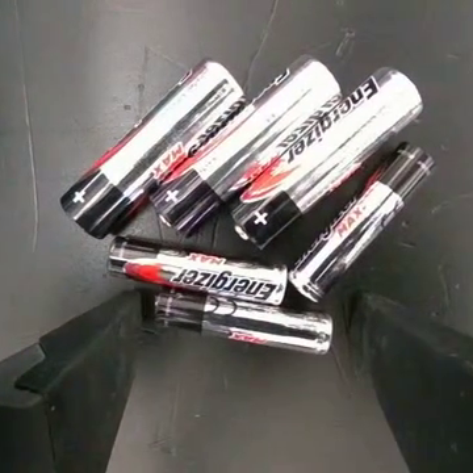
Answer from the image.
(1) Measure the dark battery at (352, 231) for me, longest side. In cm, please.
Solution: 4.5 centimeters
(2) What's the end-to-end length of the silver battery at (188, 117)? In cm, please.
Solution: 5.0 centimeters
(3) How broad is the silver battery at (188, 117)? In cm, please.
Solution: 1.4 centimeters
